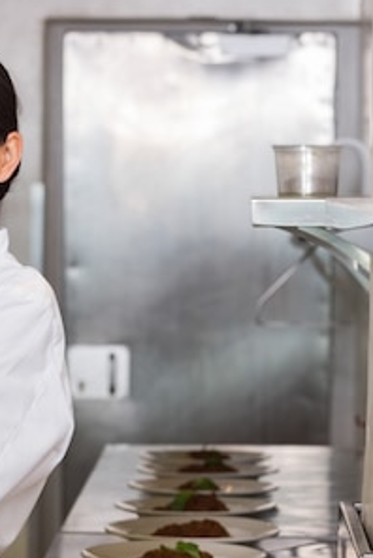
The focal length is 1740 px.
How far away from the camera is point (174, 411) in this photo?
6517mm

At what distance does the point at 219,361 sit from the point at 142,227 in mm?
575

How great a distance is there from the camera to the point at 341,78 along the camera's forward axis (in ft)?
21.2

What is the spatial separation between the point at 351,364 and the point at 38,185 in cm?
133

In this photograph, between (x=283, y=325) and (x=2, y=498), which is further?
(x=283, y=325)

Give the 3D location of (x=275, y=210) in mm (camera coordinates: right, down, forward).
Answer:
(126, -97, 2467)

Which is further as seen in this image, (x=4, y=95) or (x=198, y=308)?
(x=198, y=308)

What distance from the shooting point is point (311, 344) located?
6489 mm

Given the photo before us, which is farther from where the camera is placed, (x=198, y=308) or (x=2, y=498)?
(x=198, y=308)

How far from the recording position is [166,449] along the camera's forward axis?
194 inches

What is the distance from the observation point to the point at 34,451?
7.69ft

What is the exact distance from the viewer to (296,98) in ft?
21.3

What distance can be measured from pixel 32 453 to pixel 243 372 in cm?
417

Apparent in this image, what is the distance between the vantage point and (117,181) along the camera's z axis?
21.3ft

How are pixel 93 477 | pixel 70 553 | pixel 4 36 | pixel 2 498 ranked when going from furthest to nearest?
pixel 4 36 > pixel 93 477 > pixel 70 553 > pixel 2 498

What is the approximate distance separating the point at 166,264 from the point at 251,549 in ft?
10.8

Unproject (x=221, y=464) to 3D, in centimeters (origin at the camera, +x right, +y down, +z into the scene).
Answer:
(9, 48, 453)

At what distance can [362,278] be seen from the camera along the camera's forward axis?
11.5 ft

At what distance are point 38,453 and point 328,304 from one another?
4179 millimetres

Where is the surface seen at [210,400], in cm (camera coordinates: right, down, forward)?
(9, 45, 649)

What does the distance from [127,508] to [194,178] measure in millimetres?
2816

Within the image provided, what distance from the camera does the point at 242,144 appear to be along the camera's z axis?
646cm

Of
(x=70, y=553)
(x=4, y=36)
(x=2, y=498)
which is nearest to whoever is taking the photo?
(x=2, y=498)
